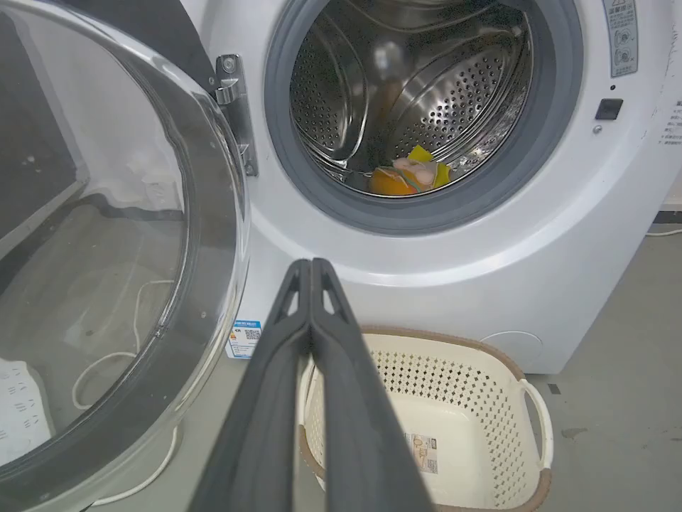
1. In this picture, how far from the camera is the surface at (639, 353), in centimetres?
71.3
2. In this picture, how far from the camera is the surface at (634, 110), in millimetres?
379
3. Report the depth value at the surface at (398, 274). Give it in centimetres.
53.3
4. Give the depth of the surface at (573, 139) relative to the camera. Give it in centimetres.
40.5
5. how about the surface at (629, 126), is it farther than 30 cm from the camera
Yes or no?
Yes
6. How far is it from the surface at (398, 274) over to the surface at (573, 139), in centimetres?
27.3
